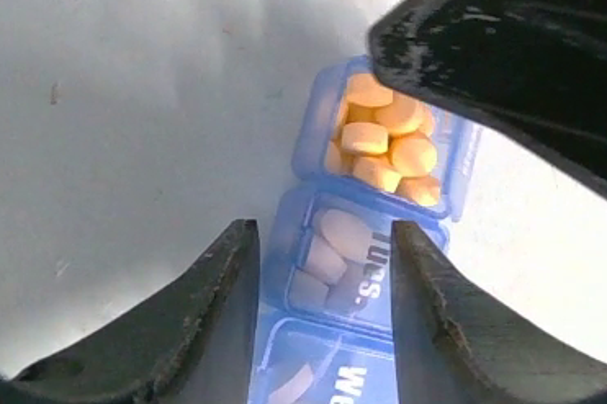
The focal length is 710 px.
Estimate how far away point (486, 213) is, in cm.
19.9
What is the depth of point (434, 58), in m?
0.118
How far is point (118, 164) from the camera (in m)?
0.143
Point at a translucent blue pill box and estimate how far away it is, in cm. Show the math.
Pixel: (324, 273)
Endpoints: (333, 324), (370, 194)
Span in the image = √((370 - 333)² + (324 - 194)²) = 135 px
Physical span ≈ 2.8 cm
Depth = focal length · physical span / span in the image = 710 · 2.8 / 135 = 14.7 cm
